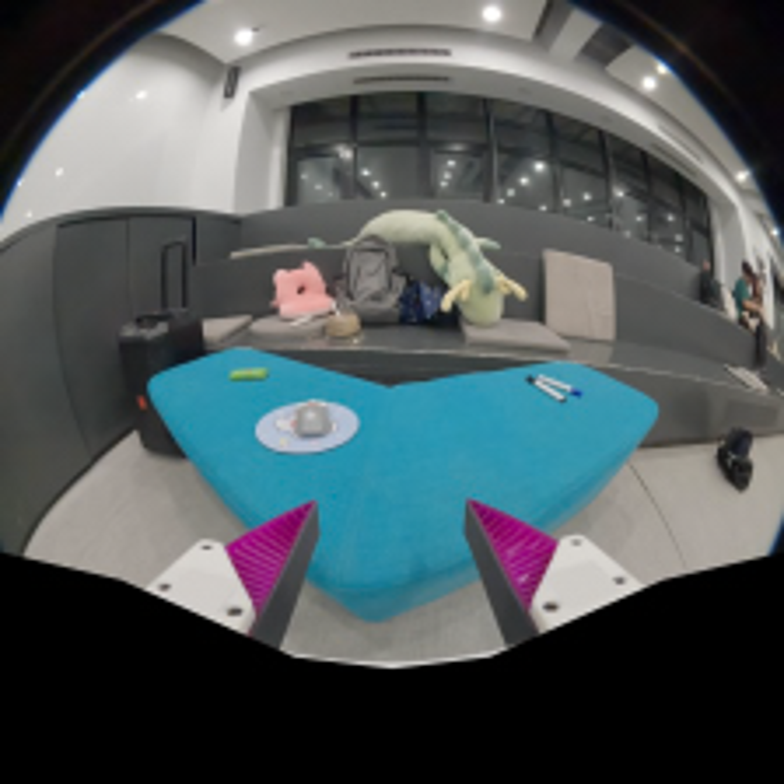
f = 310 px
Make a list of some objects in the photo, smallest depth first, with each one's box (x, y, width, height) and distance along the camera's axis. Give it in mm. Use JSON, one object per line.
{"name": "gray computer mouse", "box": [294, 402, 38, 36], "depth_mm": 532}
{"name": "light blue round plate", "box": [256, 402, 104, 53], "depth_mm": 539}
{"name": "black suitcase", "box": [119, 238, 87, 217], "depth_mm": 811}
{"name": "green dragon plush toy", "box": [336, 210, 192, 116], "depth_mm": 1205}
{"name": "gray cushion", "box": [462, 318, 108, 36], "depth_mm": 1295}
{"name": "gray cushion", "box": [248, 315, 81, 25], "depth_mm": 1324}
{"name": "gray cushion", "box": [203, 315, 49, 31], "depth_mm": 1341}
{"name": "gray cushion", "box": [542, 248, 74, 92], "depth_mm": 1372}
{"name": "dark blue bag", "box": [399, 280, 45, 46], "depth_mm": 1404}
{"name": "gray backpack", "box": [336, 234, 70, 88], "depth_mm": 1407}
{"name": "pink plush toy", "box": [273, 262, 59, 56], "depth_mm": 1550}

